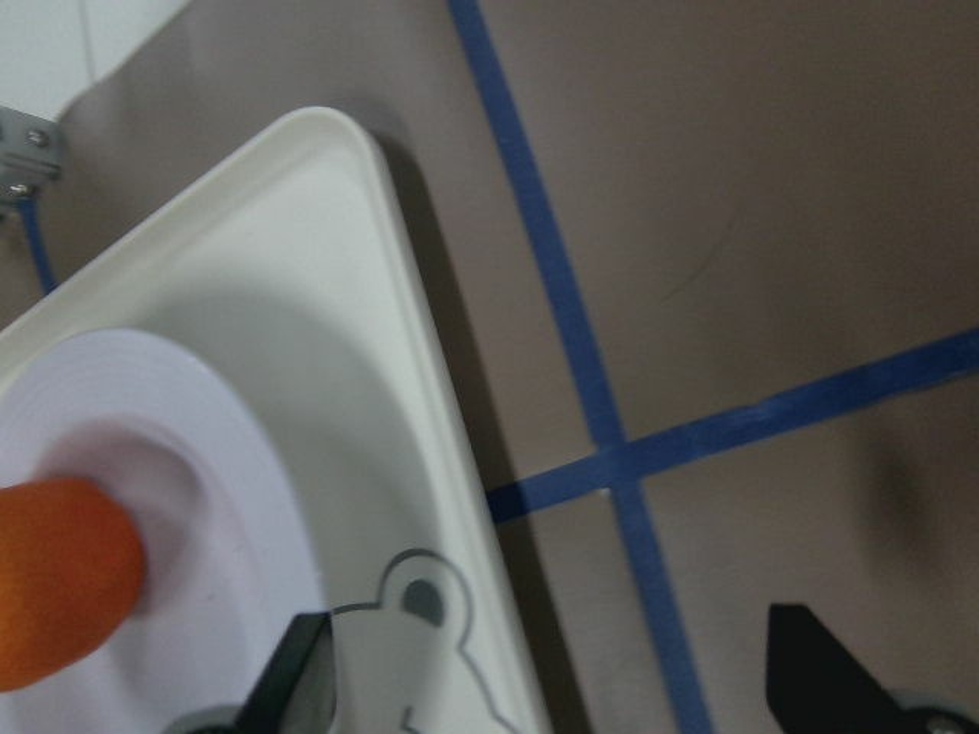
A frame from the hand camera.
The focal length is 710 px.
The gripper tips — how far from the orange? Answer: 180 millimetres
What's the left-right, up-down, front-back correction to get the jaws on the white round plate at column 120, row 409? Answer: Left: 147 millimetres / up: 35 millimetres / forward: 99 millimetres
